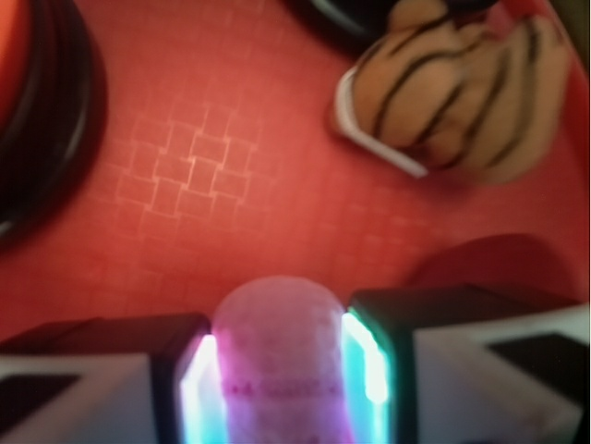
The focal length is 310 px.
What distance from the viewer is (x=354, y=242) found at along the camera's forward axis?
0.10m

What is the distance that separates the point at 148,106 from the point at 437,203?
0.321 ft

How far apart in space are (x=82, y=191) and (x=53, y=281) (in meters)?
0.03

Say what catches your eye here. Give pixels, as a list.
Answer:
- striped tiger plush (462,84)
- ball (279,356)

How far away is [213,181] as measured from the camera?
0.295 ft

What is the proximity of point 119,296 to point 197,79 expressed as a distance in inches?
2.64

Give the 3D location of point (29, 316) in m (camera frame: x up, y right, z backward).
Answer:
(-0.025, -0.070, -0.079)

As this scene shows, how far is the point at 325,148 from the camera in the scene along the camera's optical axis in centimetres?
9.7

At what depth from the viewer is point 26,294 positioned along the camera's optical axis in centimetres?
7.9

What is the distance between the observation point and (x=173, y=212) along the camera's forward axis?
8.7cm

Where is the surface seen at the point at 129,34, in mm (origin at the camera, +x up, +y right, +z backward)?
(57, -45, -86)

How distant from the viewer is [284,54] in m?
0.10

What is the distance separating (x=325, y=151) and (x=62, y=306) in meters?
0.09

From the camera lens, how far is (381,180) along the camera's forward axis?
0.10 metres

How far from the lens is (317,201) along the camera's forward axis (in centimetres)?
9.6
